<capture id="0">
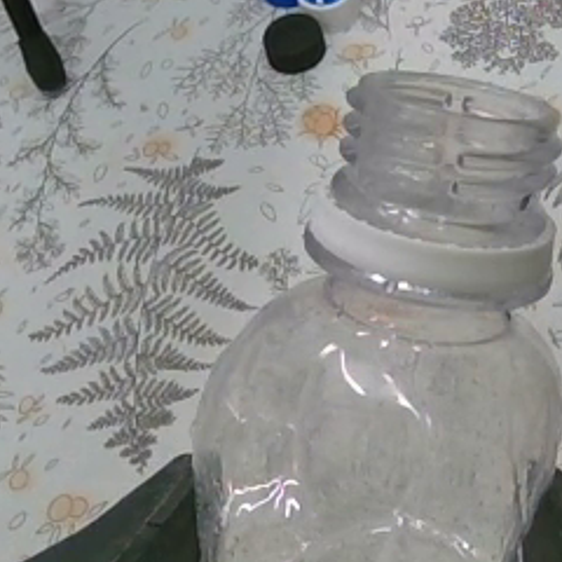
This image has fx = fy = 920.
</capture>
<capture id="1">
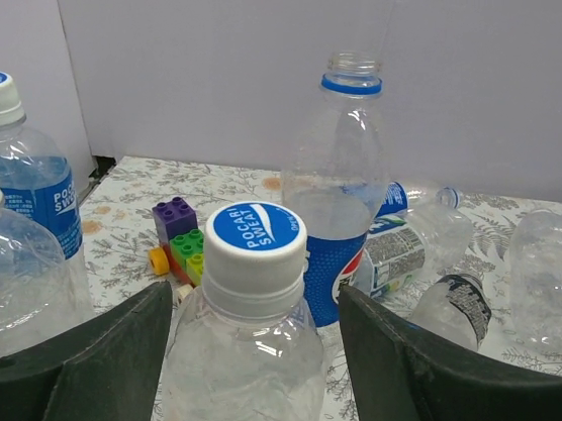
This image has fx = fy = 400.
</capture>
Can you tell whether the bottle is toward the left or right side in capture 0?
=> right
